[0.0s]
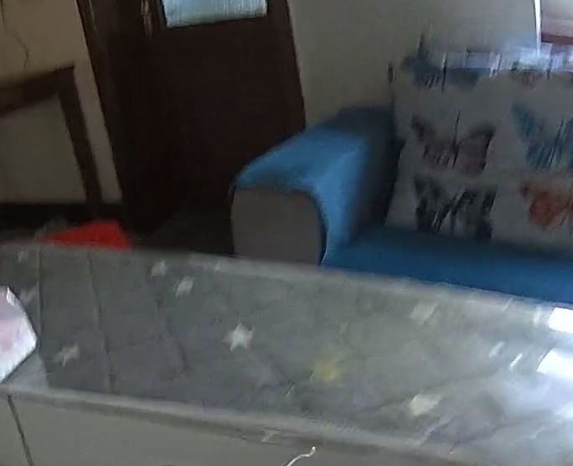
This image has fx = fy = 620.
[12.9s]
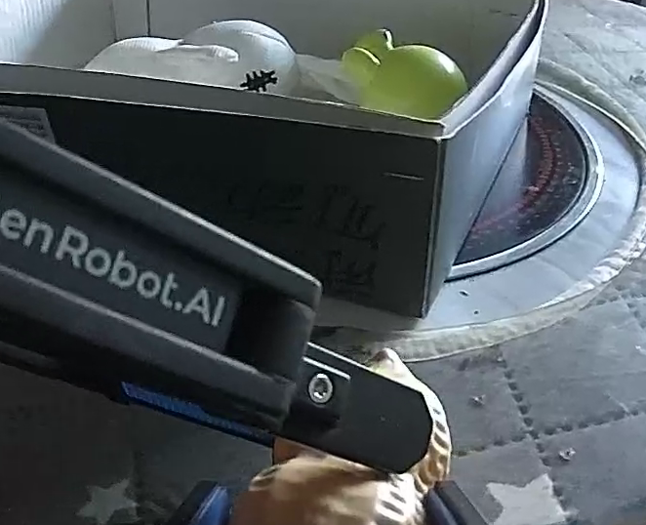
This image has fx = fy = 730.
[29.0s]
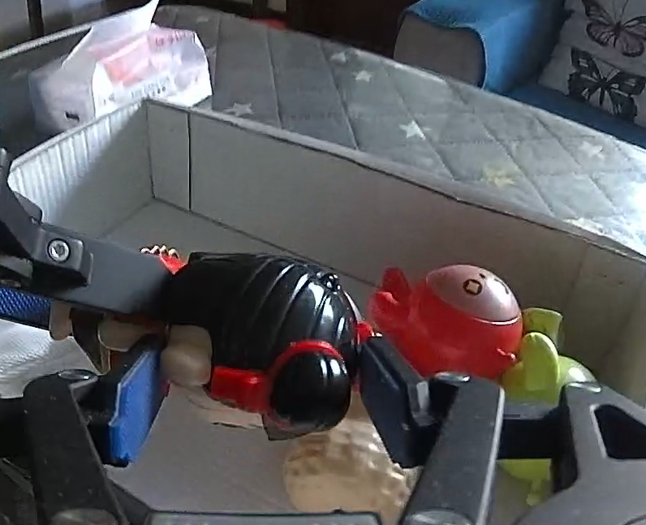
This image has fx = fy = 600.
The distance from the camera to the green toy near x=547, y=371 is 0.20 meters.
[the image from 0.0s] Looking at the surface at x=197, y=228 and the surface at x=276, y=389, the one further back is the surface at x=197, y=228.
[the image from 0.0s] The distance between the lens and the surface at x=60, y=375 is 0.45 meters.
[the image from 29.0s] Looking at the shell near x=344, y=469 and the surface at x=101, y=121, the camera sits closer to the shell near x=344, y=469.
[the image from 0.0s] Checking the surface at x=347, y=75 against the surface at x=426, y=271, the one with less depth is the surface at x=426, y=271.
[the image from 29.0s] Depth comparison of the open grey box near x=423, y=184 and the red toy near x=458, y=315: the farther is the open grey box.
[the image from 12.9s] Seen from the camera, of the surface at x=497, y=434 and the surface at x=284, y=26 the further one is the surface at x=284, y=26.
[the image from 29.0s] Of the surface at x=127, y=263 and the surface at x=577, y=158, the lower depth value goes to the surface at x=127, y=263.
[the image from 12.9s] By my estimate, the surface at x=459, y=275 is 0.27 meters from the camera.
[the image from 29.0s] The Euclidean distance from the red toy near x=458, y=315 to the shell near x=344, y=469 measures 0.07 meters.
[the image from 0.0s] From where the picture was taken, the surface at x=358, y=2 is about 1.86 meters away.
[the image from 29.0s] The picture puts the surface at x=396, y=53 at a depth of 1.25 meters.
